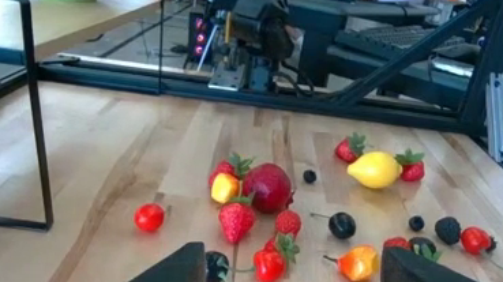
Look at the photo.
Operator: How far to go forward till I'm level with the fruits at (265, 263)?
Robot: 21.5 cm along the approach axis.
